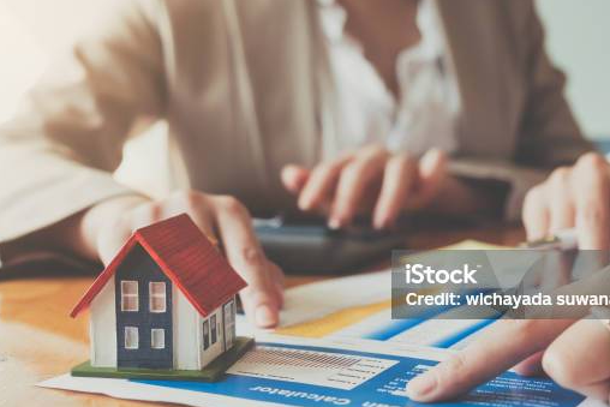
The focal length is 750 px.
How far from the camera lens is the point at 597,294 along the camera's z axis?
0.37 m

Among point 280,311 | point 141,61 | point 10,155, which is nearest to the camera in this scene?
point 280,311

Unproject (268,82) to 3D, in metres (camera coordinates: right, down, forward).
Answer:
(-0.05, -0.18, 1.10)

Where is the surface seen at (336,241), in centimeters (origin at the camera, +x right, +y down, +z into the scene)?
(3, 4, 72)

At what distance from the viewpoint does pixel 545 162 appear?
1.25 metres

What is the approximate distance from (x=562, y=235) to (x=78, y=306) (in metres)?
0.42

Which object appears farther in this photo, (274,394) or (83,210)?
(83,210)

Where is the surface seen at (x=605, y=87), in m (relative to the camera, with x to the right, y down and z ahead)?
(0.86, -0.33, 2.14)

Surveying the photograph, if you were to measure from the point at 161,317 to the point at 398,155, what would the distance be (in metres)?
0.54

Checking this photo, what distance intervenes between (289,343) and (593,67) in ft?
6.43

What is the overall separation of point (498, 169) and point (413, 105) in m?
0.20

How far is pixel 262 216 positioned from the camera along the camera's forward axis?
109cm

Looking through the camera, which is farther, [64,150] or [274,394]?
[64,150]

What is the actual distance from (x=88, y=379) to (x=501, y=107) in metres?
0.98

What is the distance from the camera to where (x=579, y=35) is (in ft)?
7.08

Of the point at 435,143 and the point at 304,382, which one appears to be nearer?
the point at 304,382

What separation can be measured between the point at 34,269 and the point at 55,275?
0.03 metres

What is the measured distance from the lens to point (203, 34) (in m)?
1.08

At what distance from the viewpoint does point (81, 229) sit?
703 mm

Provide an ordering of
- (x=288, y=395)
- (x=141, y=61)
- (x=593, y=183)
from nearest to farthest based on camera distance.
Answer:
(x=288, y=395), (x=593, y=183), (x=141, y=61)

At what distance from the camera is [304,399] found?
35 centimetres

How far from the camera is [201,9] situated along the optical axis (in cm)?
108

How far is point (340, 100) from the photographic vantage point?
3.82 ft
